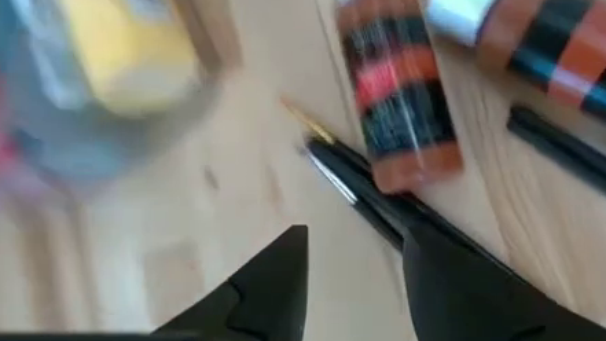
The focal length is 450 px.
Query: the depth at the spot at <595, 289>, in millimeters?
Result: 159
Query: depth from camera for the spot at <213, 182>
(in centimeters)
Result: 22.4
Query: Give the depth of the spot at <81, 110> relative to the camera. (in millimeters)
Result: 210
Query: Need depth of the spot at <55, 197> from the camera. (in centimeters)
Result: 26.6
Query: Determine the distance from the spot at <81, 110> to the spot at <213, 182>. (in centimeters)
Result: 6.9
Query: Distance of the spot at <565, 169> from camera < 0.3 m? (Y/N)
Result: Y
